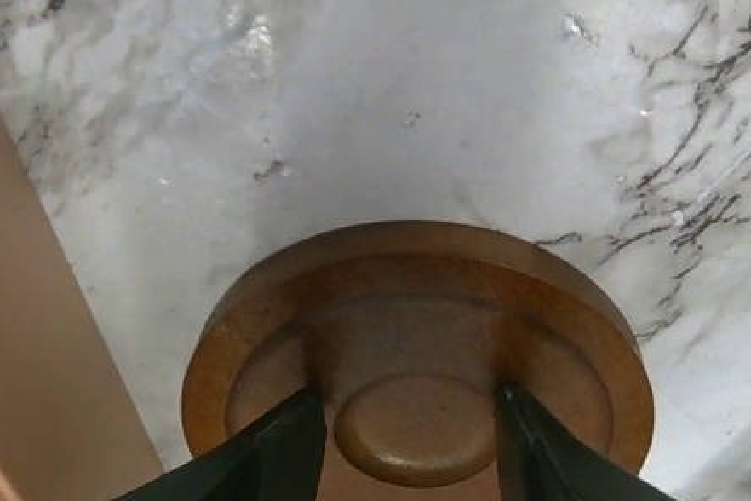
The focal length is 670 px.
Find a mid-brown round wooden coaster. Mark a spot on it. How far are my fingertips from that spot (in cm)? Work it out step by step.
Where the fingertips would meet: pixel (408, 404), depth ~ 14.9 cm
Mid-brown round wooden coaster: pixel (406, 319), depth ~ 13.6 cm
Forward = object depth - fingertip depth = 13.6 - 14.9 = -1.3 cm
Right of the fingertips ~ 0.0 cm
Down from the fingertips ~ -1.9 cm
Distance = sqrt(forward**2 + right**2 + down**2) = sqrt((-1.3)**2 + 0.0**2 + (-1.9)**2) = 2.3 cm
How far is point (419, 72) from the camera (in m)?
0.11
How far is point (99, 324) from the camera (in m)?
0.15
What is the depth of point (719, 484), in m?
0.18
